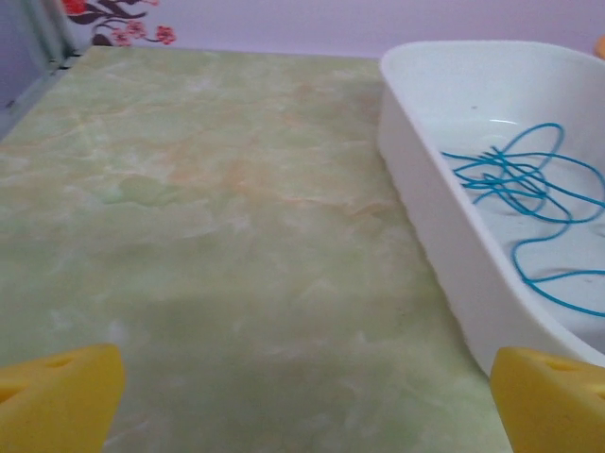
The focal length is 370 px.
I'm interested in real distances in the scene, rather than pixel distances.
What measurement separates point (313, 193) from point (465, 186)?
0.102 meters

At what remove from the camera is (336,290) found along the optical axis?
195mm

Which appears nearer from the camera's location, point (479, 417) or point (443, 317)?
point (479, 417)

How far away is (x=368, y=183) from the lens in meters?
0.253

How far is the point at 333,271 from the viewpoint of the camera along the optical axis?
20.3 cm

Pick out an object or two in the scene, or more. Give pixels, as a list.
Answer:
- light blue cable (518, 179)

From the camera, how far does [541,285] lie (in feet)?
0.653

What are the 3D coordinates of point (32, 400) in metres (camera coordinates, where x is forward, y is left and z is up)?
(0.065, 0.048, -0.031)

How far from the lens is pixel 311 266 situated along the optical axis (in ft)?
0.669

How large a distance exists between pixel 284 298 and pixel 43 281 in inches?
4.90

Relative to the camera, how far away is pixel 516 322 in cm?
12.4

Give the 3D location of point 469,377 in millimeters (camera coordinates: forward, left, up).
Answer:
(167, -76, -68)

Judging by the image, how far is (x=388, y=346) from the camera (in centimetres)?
17.5

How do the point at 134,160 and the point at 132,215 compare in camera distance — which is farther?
the point at 134,160

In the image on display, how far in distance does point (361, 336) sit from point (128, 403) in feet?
0.347

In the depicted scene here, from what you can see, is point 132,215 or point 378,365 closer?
point 378,365

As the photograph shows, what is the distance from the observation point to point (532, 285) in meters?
0.199
